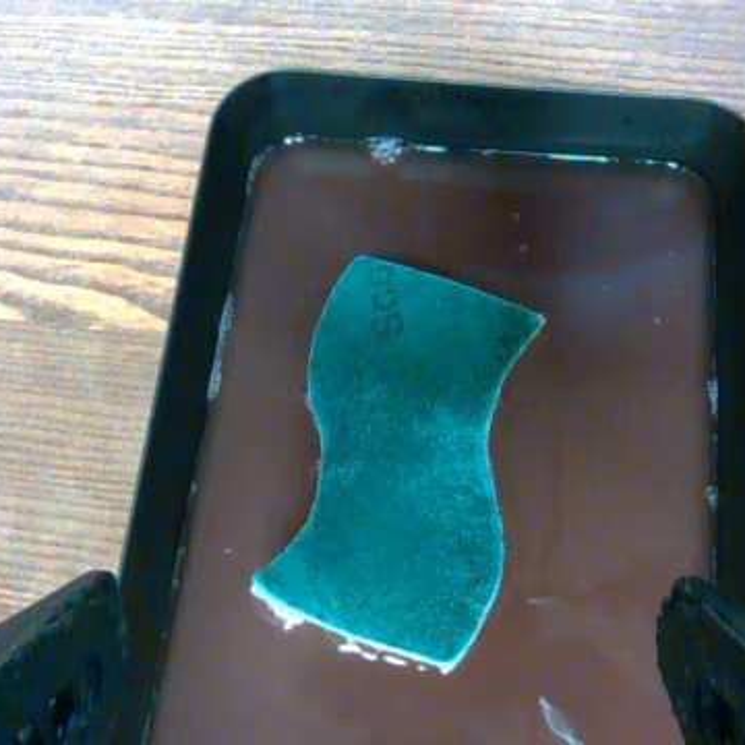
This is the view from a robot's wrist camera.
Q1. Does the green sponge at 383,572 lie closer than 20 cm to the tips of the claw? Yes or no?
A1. yes

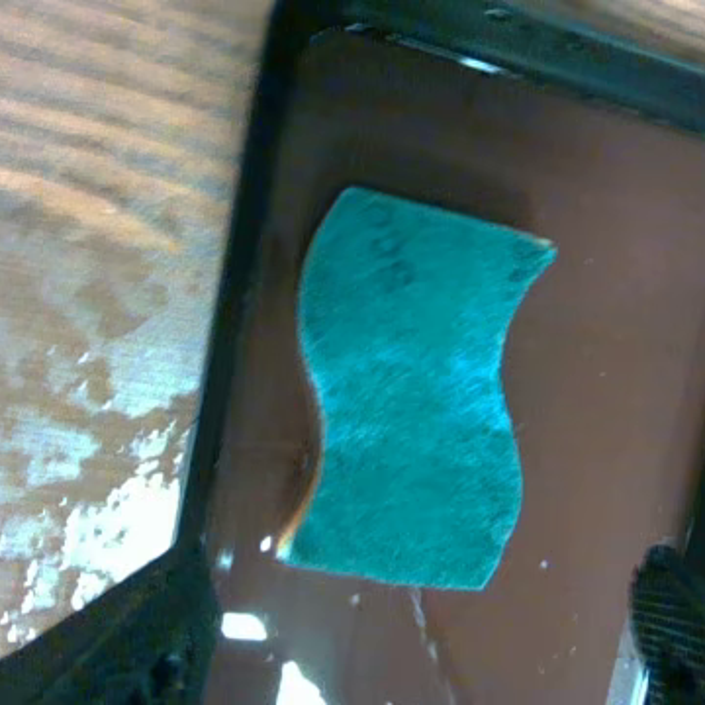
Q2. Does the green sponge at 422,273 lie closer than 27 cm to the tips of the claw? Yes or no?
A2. yes

